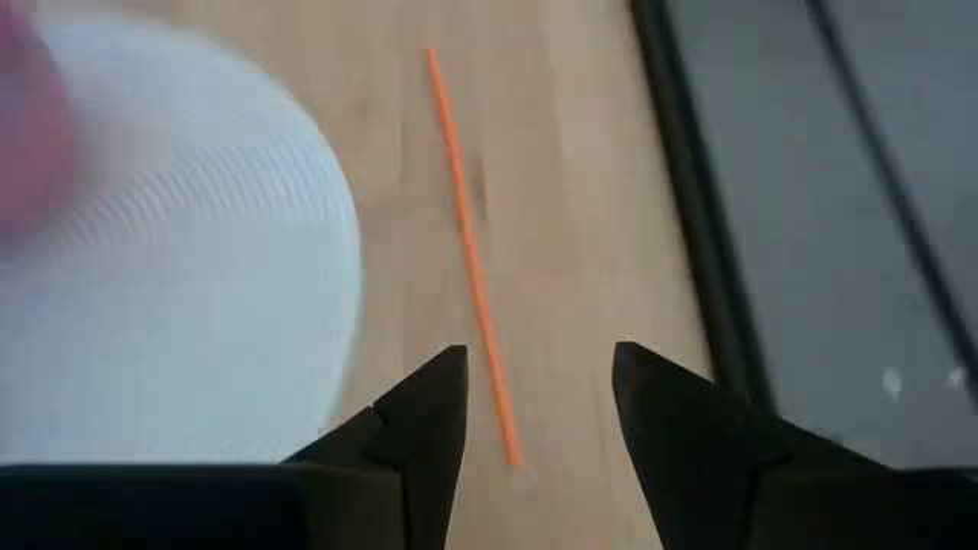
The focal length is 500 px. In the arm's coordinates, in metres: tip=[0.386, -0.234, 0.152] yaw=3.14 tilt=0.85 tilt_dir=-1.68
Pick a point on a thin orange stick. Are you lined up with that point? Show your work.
Thin orange stick: at (505, 402)
Going straight down, the gripper lands at: (478, 454)
Error right in the picture: about 0.013 m
Error up in the picture: about 0.025 m
Picture right, in the arm's axes = (cos(yaw), sin(yaw)) = (cos(3.14), sin(3.14)) = (-1.000, 0.002)
Picture up, in the arm's axes = (-sin(yaw), cos(yaw)) = (-0.002, -1.000)
Move = error right * picture right + error up * picture up = 0.013 * (-1.000, 0.002) + 0.025 * (-0.002, -1.000) = (-0.013, -0.025) m
Goal = tip + move = (0.386, -0.234) + (-0.013, -0.025) = (0.373, -0.259) m
Length of the move = sqrt((-0.013)^2 + (-0.025)^2) = 0.028 m
Lined up (within 0.02 m)? 0.028 >= 0.02, so no
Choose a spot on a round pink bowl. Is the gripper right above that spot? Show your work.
Round pink bowl: at (28, 208)
Going straight down, the gripper lands at: (478, 454)
Error right in the picture: about -0.239 m
Error up in the picture: about 0.116 m
Picture right, in the arm's axes = (cos(yaw), sin(yaw)) = (cos(3.14), sin(3.14)) = (-1.000, 0.002)
Picture up, in the arm's axes = (-sin(yaw), cos(yaw)) = (-0.002, -1.000)
Move = error right * picture right + error up * picture up = -0.239 * (-1.000, 0.002) + 0.116 * (-0.002, -1.000) = (0.239, -0.116) m
Goal = tip + move = (0.386, -0.234) + (0.239, -0.116) = (0.625, -0.350) m
Length of the move = sqrt(0.239^2 + (-0.116)^2) = 0.266 m
Lined up (within 0.02 m)? 0.266 >= 0.02, so no
